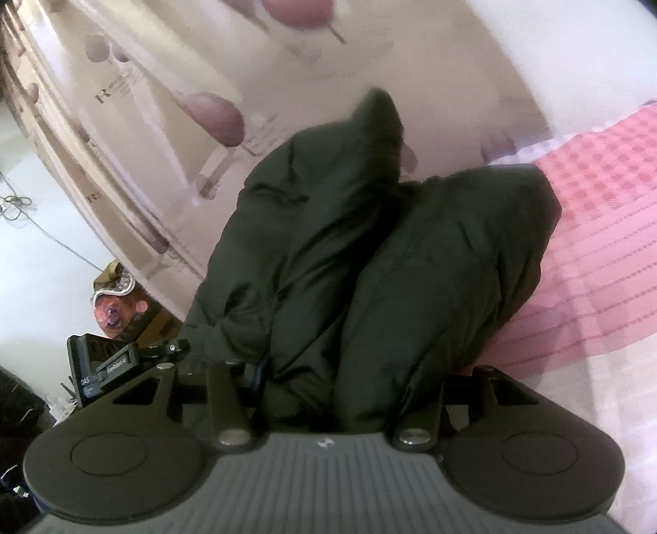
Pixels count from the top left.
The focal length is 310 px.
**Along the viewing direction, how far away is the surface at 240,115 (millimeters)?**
445 mm

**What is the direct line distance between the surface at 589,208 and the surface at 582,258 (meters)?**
0.069 m

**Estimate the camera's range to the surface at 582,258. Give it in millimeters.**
184 mm

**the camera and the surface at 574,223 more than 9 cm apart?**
Yes

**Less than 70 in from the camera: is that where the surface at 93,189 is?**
Yes

